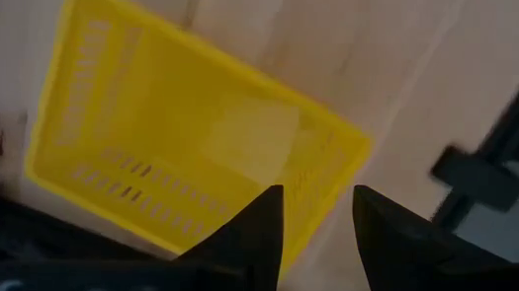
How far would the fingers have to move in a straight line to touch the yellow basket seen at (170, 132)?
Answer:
0.151 meters.
